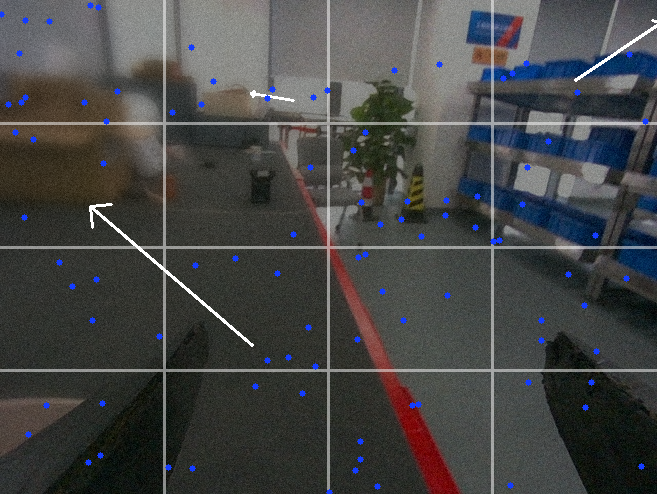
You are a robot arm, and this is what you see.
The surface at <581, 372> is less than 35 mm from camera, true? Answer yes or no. no
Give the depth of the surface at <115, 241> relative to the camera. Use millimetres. 1172 mm
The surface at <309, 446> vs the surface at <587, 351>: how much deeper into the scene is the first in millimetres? 456 mm
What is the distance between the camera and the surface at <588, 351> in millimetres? 93 mm
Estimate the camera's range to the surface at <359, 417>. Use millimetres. 606 mm
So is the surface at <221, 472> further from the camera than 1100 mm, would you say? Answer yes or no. no
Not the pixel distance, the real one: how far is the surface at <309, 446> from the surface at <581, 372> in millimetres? 523 mm
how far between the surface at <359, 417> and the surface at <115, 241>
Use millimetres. 917 mm
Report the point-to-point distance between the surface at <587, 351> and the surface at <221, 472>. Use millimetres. 511 mm
